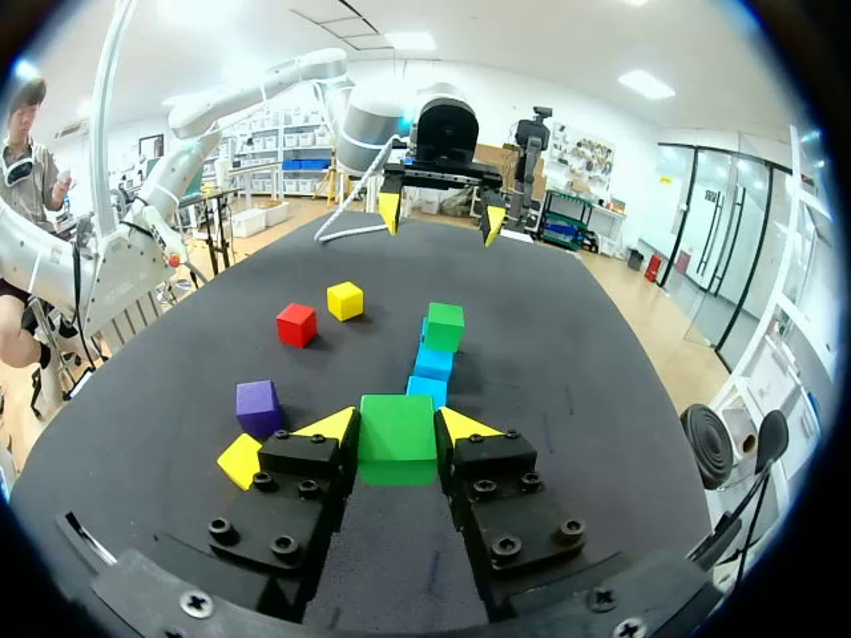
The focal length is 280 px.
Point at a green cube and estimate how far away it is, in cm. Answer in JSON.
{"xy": [444, 322], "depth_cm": 22.7}
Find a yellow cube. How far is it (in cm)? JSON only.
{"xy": [343, 295], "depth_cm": 30.1}
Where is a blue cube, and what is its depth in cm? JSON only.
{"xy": [418, 386], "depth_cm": 20.5}
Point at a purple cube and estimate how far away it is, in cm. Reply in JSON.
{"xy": [258, 408], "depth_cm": 16.4}
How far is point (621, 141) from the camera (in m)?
2.86
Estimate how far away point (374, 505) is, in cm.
14.7
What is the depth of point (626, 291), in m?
2.48
